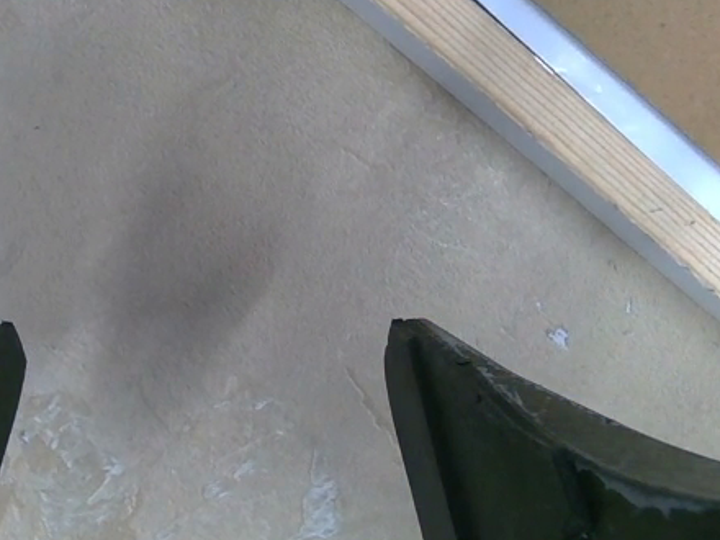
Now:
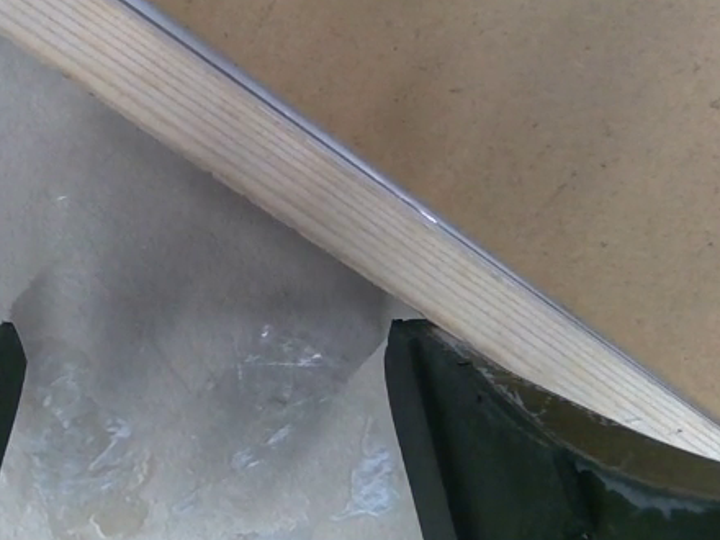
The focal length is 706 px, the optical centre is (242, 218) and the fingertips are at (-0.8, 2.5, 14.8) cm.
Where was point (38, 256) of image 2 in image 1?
[51, 326]
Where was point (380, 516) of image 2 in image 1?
[328, 538]
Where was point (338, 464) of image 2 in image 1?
[292, 493]
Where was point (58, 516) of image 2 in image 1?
out of view
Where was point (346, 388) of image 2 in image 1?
[295, 426]
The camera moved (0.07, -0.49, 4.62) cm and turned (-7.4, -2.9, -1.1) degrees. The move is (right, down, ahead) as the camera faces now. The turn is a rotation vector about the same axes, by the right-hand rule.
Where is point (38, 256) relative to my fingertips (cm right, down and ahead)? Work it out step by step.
Same point in image 1: (51, 326)
Lens distortion: small
Corrected for the turn = (51, 326) rotated by (7.4, 2.9, 1.1) degrees = (90, 230)
Shift in x = 90 - 38 = 52 px
Pixels from centre = 90 - 242 = -152 px
Depth = (focal length * move right - pixels from centre * move ahead) / shift = (706 * 0.07 - (-152) * 4.62) / 52 = (49.42 - (-702.24)) / 52 = 751.66 / 52 = 14.5 cm
Right of the camera = (x - centre x) * depth / focal length = (38 - 242) * 14.5 / 706 = -4.2 cm
Down from the camera = (y - centre y) * depth / focal length = (256 - 218) * 14.5 / 706 = 0.8 cm
Offset = (right, down, depth) - fingertips = (-4.2, 0.8, 14.5) - (-0.8, 2.5, 14.8) = (-3.4, -1.7, -0.3) cm
Between the fingers? maybe
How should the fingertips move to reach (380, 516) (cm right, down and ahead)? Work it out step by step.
Same point in image 1: (328, 538)
Lens distortion: small
Corrected for the turn = (328, 538) rotated by (7.4, 2.9, 1.1) degrees = (354, 437)
Shift in y = 437 - 516 = -79 px
Pixels from centre = 437 - 218 = 219 px
Depth = (focal length * move down - pixels from centre * move ahead) / shift = (706 * (-0.49) - 219 * 4.62) / (-79) = (-345.94 - 1011.78) / (-79) = -1357.72 / (-79) = 17.2 cm
Right of the camera = (x - centre x) * depth / focal length = (380 - 242) * 17.2 / 706 = 3.4 cm
Down from the camera = (y - centre y) * depth / focal length = (516 - 218) * 17.2 / 706 = 7.3 cm
Offset = (right, down, depth) - fingertips = (3.4, 7.3, 17.2) - (-0.8, 2.5, 14.8) = (4.2, 4.8, 2.4) cm
Between the fingers? no
